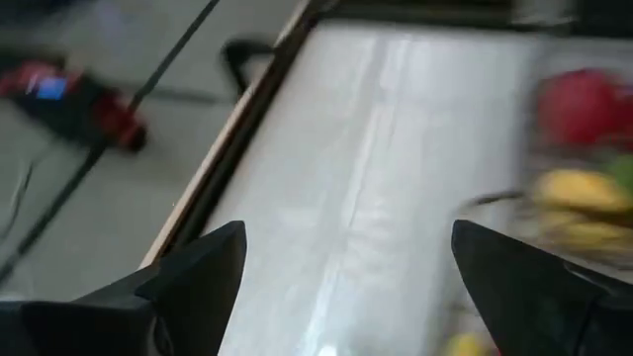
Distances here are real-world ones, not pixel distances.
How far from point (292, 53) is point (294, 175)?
19.8 cm

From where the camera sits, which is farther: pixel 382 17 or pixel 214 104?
pixel 214 104

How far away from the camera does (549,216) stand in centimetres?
26.3

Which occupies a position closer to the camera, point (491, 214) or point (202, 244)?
point (202, 244)

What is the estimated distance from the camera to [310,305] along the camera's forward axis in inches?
10.72

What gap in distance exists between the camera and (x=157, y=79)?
75.68 inches

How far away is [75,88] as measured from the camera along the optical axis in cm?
129.2

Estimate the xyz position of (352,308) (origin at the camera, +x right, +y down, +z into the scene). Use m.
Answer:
(0.028, 0.106, 0.266)

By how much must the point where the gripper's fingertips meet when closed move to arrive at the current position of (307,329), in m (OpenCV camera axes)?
(-0.020, 0.103, 0.153)

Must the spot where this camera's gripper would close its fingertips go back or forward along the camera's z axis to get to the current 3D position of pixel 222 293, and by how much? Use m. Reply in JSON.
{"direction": "back", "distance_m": 0.023}

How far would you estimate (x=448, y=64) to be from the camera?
399mm

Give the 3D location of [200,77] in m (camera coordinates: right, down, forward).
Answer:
(-0.702, -0.608, 1.877)

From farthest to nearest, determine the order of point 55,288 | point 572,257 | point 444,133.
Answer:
point 55,288 > point 444,133 > point 572,257

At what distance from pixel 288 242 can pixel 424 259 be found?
125mm

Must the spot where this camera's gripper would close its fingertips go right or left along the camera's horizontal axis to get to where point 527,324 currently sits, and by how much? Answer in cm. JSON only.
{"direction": "right", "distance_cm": 3.8}

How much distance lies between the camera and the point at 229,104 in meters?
1.704

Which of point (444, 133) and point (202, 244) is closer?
point (202, 244)

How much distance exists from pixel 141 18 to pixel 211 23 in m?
0.631

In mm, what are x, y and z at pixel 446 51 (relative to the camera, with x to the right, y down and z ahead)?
(165, -167, 413)

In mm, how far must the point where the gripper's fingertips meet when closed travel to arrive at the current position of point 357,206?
208

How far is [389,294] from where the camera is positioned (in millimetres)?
268

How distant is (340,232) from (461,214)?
0.113 meters

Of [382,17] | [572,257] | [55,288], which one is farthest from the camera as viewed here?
[55,288]

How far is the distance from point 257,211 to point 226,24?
2202 mm

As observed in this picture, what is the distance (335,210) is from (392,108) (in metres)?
0.146

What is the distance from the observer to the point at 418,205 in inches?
12.04

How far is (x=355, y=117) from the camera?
1.236 feet
